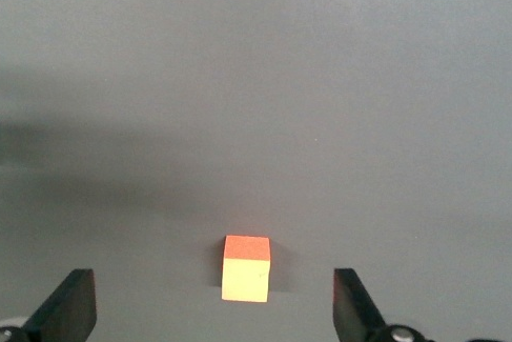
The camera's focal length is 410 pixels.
How about the orange block, does it exceed 80 mm across?
A: Yes
B: No
=> B: No
